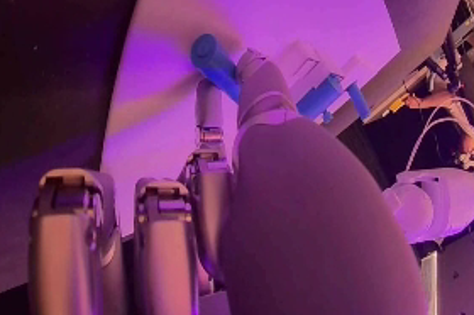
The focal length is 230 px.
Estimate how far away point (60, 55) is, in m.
0.067
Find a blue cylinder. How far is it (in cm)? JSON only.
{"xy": [205, 53], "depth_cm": 10.1}
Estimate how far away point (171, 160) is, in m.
0.190
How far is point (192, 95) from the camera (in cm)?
13.5
